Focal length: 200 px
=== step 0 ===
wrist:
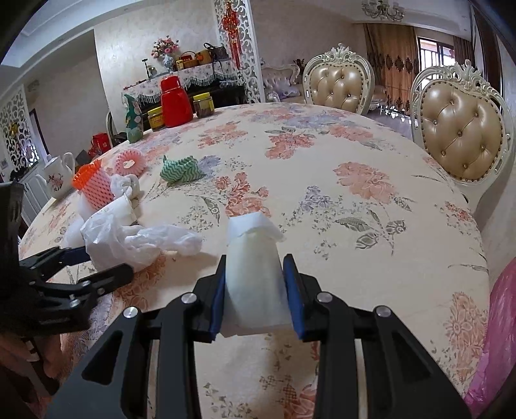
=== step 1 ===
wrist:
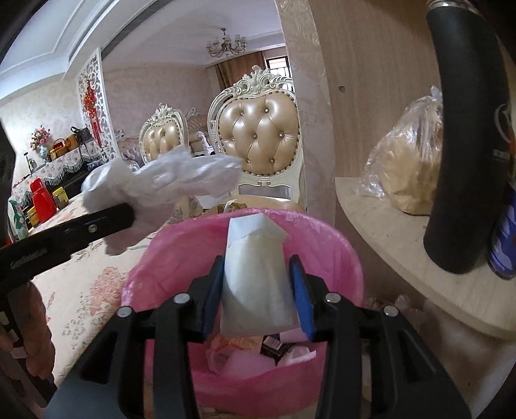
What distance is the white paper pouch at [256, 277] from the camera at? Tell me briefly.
Roughly 9.6 centimeters from the viewpoint.
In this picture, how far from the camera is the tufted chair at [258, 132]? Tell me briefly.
The depth is 82.7 centimeters.
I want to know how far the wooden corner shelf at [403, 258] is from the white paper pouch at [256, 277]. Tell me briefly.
My estimate is 12.7 centimeters.
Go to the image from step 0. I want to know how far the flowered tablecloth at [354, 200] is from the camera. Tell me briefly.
Its depth is about 23.3 centimeters.
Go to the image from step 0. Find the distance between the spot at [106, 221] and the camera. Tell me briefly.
About 15.6 centimeters from the camera.
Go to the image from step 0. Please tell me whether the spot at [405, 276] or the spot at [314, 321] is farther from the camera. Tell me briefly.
Farther: the spot at [405, 276]
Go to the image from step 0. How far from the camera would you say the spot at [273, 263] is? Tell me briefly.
Depth: 10.4 centimeters.
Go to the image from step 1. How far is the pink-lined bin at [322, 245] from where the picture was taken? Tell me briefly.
The pink-lined bin at [322, 245] sits about 21.5 centimeters away.
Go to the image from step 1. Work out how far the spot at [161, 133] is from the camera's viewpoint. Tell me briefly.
I'd say 122.0 centimeters.
